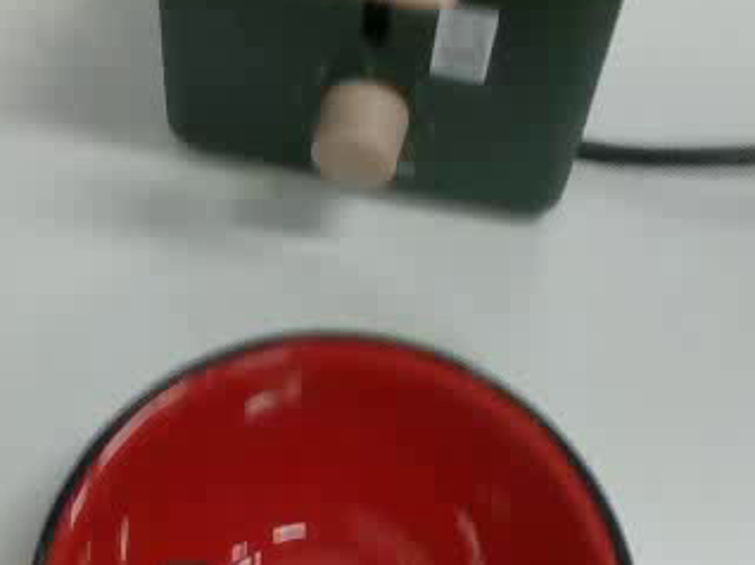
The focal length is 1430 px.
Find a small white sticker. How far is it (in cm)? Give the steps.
Pixel: (464, 29)
Opposite edges: (434, 37), (493, 48)
Size in the image = √((493 - 434)² + (48 - 37)²) = 60 px
Real size ≈ 1.6 cm
Depth = focal length × real size / size in the image = 1430 × 1.6 / 60 = 38.1 cm
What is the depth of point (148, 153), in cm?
48.6
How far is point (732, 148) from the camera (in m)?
0.48
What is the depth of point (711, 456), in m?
0.44
